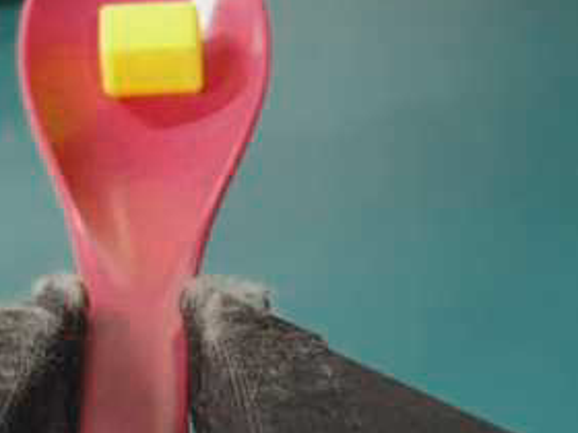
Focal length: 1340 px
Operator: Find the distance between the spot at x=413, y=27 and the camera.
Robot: About 0.663 m
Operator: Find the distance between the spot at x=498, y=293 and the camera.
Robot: About 0.565 m
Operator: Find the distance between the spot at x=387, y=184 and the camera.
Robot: About 0.599 m
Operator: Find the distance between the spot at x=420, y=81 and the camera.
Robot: About 0.641 m
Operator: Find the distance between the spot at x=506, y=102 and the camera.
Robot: About 0.634 m
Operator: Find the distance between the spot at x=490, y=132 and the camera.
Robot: About 0.622 m
